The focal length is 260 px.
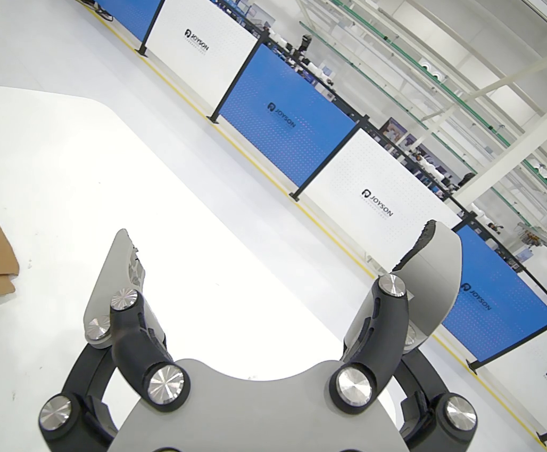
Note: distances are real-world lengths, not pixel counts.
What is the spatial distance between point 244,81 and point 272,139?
2.360 ft

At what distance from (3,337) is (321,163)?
273.5 cm

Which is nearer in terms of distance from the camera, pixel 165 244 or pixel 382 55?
pixel 165 244

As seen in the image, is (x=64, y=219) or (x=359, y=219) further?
(x=359, y=219)

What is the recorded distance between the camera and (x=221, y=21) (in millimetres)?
2650

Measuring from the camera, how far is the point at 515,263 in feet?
8.329

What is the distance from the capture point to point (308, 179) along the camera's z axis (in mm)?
2848

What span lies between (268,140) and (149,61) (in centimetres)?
181.8

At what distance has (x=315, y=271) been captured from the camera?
7.031ft

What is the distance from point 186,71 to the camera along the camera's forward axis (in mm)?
2982

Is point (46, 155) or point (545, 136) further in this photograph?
point (545, 136)

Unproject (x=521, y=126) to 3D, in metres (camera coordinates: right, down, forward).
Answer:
(4.419, -1.756, 4.201)

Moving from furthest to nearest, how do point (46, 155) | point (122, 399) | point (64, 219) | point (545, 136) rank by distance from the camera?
point (545, 136), point (46, 155), point (64, 219), point (122, 399)

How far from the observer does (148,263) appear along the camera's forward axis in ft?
1.382

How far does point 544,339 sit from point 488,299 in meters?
0.780

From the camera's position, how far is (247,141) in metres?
3.005

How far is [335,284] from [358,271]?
559 mm

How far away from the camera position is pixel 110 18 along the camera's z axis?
3087mm

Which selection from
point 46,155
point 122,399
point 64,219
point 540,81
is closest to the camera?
point 122,399

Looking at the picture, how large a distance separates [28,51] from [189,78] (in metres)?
1.571

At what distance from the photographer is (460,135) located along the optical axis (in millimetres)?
4575

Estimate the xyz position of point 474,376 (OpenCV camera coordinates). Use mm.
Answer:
(2198, 1655, 2775)

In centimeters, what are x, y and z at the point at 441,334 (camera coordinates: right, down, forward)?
(186.8, 122.2, 288.5)
